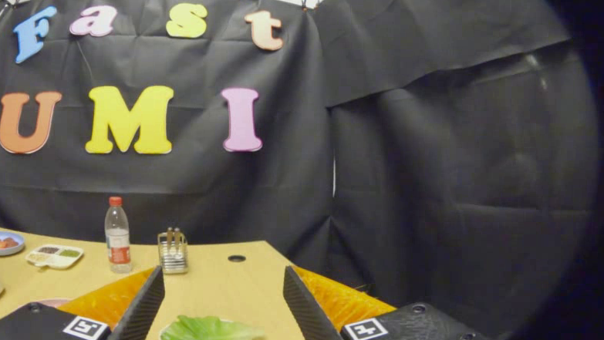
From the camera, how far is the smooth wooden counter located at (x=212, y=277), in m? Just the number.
0.524
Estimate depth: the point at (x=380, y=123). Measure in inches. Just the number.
35.7
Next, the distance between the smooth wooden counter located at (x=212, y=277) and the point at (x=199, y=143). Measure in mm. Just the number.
626
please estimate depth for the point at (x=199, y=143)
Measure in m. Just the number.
0.928
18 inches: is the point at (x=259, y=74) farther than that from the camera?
yes
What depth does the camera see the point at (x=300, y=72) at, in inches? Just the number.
45.1
